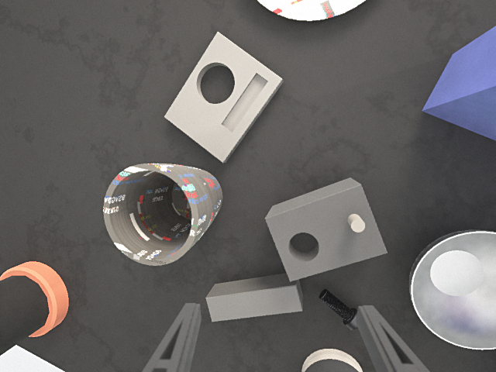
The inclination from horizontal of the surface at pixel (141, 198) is 84°.
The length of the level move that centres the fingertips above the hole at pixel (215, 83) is 152 millimeters.
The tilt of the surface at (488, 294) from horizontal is 34°.
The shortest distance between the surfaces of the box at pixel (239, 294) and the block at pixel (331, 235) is 15 millimeters.
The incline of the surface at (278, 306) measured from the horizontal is 0°.
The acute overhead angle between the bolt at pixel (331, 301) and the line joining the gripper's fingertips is 38°.
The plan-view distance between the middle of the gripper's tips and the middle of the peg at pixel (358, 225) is 49 millimeters.
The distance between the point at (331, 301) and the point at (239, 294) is 88 millimeters.
